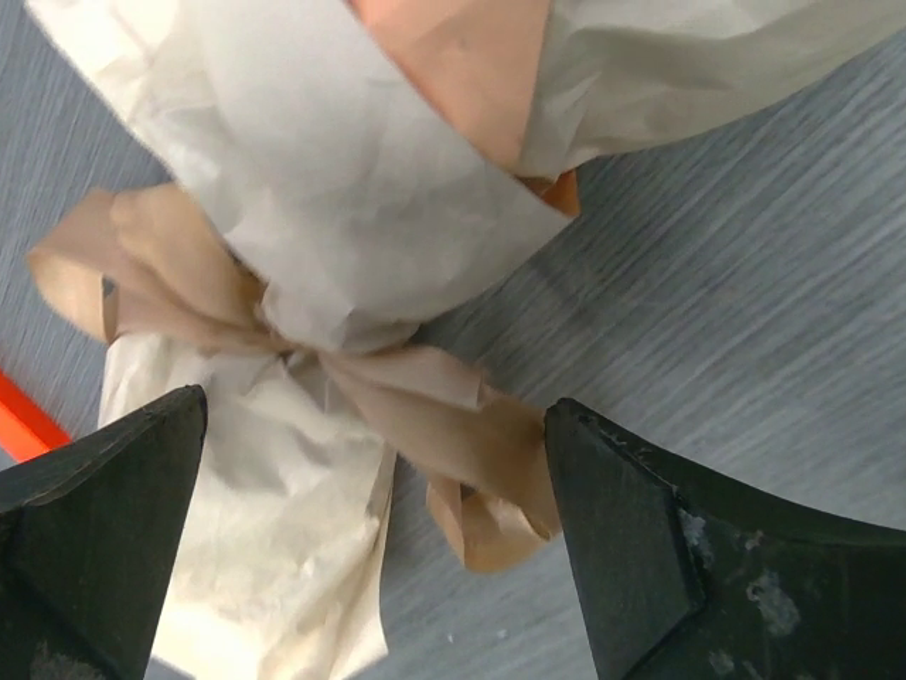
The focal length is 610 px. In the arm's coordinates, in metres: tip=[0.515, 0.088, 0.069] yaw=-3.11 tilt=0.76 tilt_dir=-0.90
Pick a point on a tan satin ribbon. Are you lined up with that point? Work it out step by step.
Tan satin ribbon: at (132, 240)
Where the gripper would land, going straight down: (450, 359)
Gap right in the picture ≈ -0.066 m
Gap up in the picture ≈ 0.039 m
Picture right, in the arm's axes = (cos(yaw), sin(yaw)) = (cos(-3.11), sin(-3.11)) = (-1.000, -0.032)
Picture up, in the arm's axes = (-sin(yaw), cos(yaw)) = (0.032, -1.000)
Move = gap right · picture right + gap up · picture up = -0.066 · (-1.000, -0.032) + 0.039 · (0.032, -1.000) = (0.067, -0.037) m
Goal = tip + move = (0.515, 0.088) + (0.067, -0.037) = (0.582, 0.051) m
Distance to move = √(0.067² + (-0.037)²) = 0.077 m
Lined up (within 0.02 m)? 0.077 ≥ 0.02, so no
